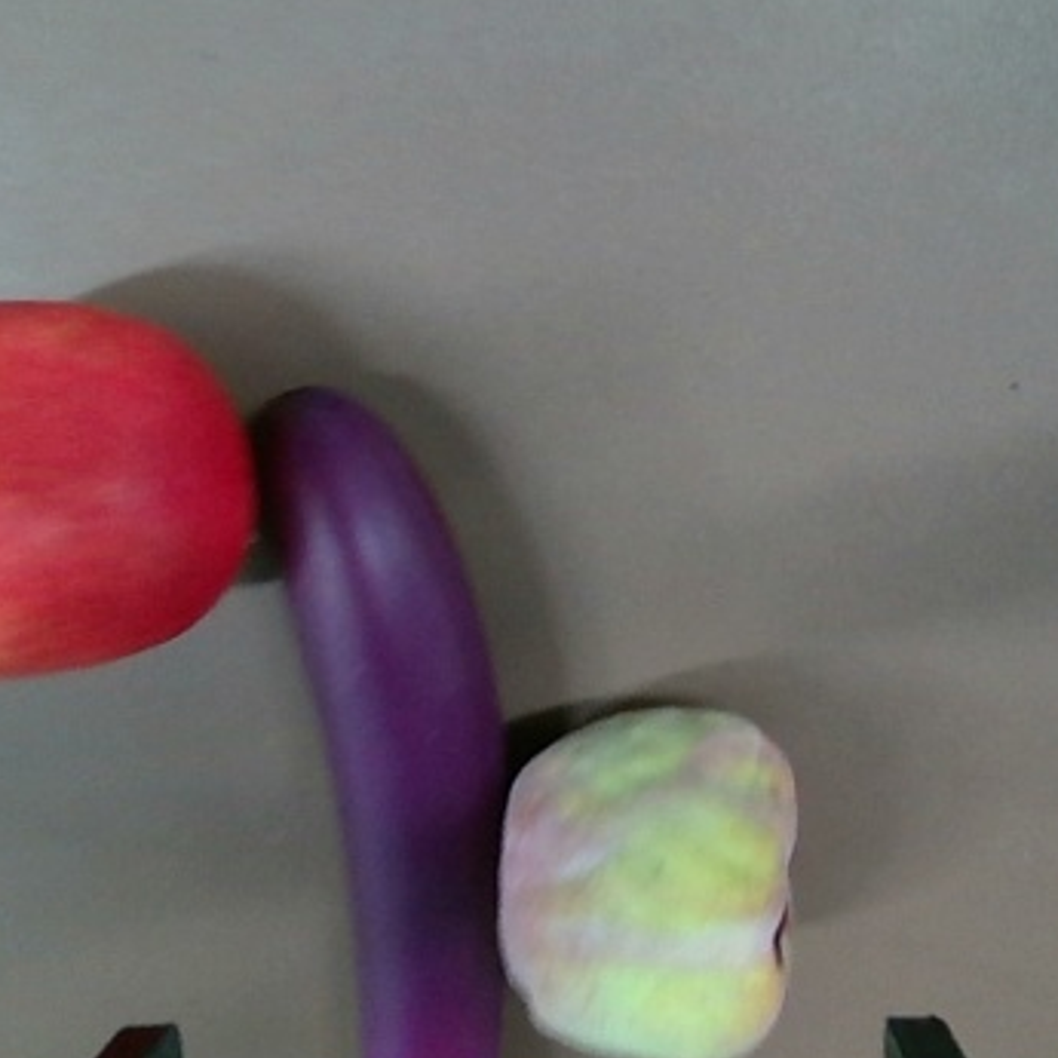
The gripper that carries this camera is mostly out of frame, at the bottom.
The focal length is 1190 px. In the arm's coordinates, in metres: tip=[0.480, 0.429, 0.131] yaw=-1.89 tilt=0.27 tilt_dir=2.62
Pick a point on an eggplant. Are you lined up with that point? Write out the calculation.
Eggplant: pixel (394, 759)
Going straight down, the gripper lands at: (592, 664)
Gap right in the picture ≈ -0.041 m
Gap up in the picture ≈ -0.007 m
Picture right, in the arm's axes = (cos(yaw), sin(yaw)) = (cos(-1.89), sin(-1.89)) = (-0.314, -0.949)
Picture up, in the arm's axes = (-sin(yaw), cos(yaw)) = (0.949, -0.314)
Move = gap right × picture right + gap up × picture up = -0.041 × (-0.314, -0.949) + (-0.007) × (0.949, -0.314) = (0.006, 0.041) m
Goal = tip + move = (0.480, 0.429) + (0.006, 0.041) = (0.486, 0.470) m
Distance to move = √(0.006² + 0.041²) = 0.041 m
Lined up (within 0.02 m)? 0.041 ≥ 0.02, so no
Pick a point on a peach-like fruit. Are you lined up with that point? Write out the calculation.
Peach-like fruit: pixel (648, 884)
Going straight down, the gripper lands at: (592, 664)
Gap right in the picture ≈ 0.014 m
Gap up in the picture ≈ -0.024 m
Picture right, in the arm's axes = (cos(yaw), sin(yaw)) = (cos(-1.89), sin(-1.89)) = (-0.314, -0.949)
Picture up, in the arm's axes = (-sin(yaw), cos(yaw)) = (0.949, -0.314)
Move = gap right × picture right + gap up × picture up = 0.014 × (-0.314, -0.949) + (-0.024) × (0.949, -0.314) = (-0.027, -0.006) m
Goal = tip + move = (0.480, 0.429) + (-0.027, -0.006) = (0.453, 0.423) m
Distance to move = √((-0.027)² + (-0.006)²) = 0.028 m
Lined up (within 0.02 m)? 0.028 ≥ 0.02, so no
